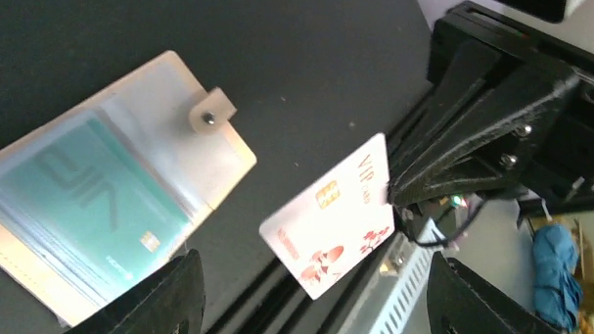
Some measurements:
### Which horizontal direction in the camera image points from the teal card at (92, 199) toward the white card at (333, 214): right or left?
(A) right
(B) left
(A) right

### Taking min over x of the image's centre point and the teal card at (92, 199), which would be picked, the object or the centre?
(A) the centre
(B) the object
(B) the object

